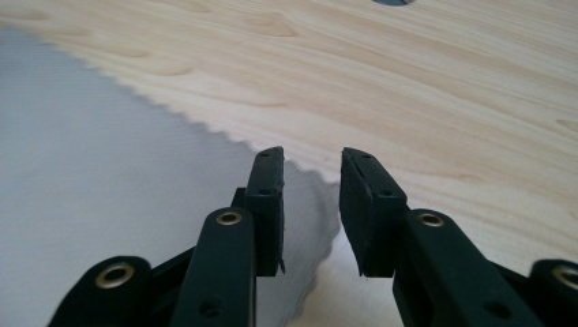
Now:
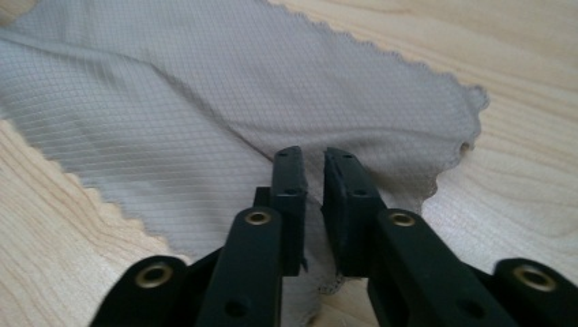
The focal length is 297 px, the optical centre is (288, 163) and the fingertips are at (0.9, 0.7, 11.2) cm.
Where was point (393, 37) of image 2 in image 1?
[269, 130]
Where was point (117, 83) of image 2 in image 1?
out of view
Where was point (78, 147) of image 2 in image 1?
out of view
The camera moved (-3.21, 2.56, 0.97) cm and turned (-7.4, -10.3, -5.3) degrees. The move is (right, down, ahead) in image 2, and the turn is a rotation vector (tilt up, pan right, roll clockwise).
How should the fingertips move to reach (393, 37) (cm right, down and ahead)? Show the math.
In image 1: (269, 130)
Lens distortion: small
Without the rotation = (269, 130) rotated by (7.4, 10.3, 5.3) degrees = (328, 91)
Disparity in x = 328 - 393 = -65 px
Pixels from centre = 328 - 288 = 40 px
Depth = (focal length × move right - pixels from centre × move ahead) / disparity = (297 × (-3.21) - 40 × 0.97) / (-65) = (-953.37 - 38.8) / (-65) = -992.17 / (-65) = 15.3 cm
Right of the camera = (x - centre x) × depth / focal length = (393 - 288) × 15.3 / 297 = 5.4 cm
Down from the camera = (y - centre y) × depth / focal length = (37 - 163) × 15.3 / 297 = -6.5 cm
Offset = (right, down, depth) - fingertips = (5.4, -6.5, 15.3) - (0.9, 0.7, 11.2) = (4.5, -7.2, 4.1) cm
Between the fingers? no
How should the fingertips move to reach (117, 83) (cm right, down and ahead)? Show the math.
In image 1: out of view, so can't triangulate
Depth by eye ≈ 13.8 cm
Right of the camera = (x - centre x) × depth / focal length = (117 - 288) × 13.8 / 297 = -7.9 cm
Down from the camera = (y - centre y) × depth / focal length = (83 - 163) × 13.8 / 297 = -3.7 cm
Offset = (right, down, depth) - fingertips = (-7.9, -3.7, 13.8) - (0.9, 0.7, 11.2) = (-8.8, -4.4, 2.6) cm
Between the fingers? no
